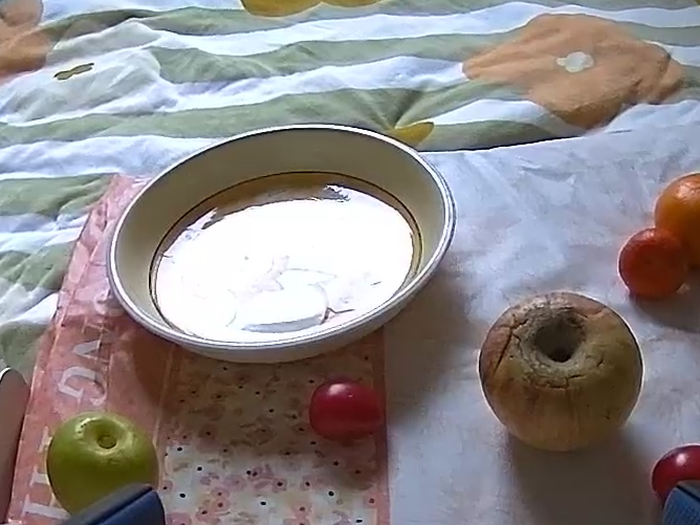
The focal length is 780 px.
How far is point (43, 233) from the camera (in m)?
0.816
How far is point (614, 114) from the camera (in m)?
0.927
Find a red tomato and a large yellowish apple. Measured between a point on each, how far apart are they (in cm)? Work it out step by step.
Red tomato: at (345, 410), depth ≈ 36.0 cm
Large yellowish apple: at (561, 368), depth ≈ 32.9 cm
Difference across the image ≈ 9.7 cm
Depth difference = 36.0 - 32.9 = 3.1 cm
Distance = √(difference across the image² + depth difference²) = √(9.7² + 3.1²) = 10.2 cm
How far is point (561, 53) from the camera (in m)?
1.011
